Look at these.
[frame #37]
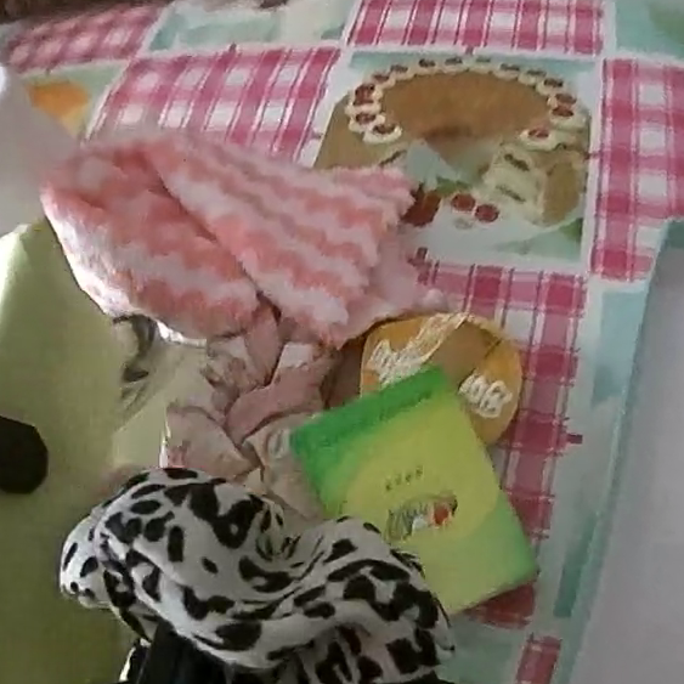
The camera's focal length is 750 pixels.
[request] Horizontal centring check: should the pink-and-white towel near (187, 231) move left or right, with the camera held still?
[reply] right
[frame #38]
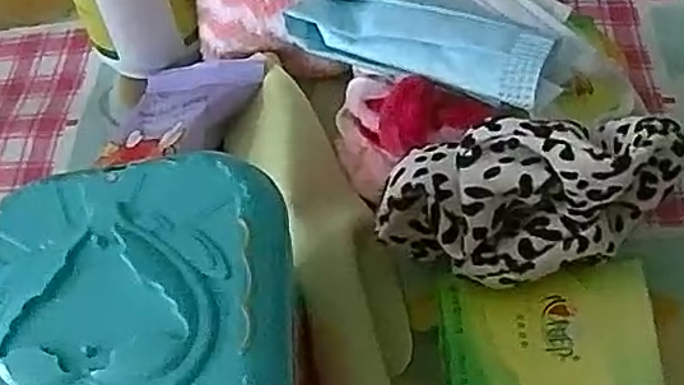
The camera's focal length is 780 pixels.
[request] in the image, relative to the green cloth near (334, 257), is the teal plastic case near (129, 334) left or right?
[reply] left
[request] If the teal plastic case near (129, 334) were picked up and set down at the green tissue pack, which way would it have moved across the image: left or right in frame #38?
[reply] right
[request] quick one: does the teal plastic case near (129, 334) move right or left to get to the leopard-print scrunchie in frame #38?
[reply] right
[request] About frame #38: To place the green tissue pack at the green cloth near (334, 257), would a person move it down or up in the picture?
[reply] up
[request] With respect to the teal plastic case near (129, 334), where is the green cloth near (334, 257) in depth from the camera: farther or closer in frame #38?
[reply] farther
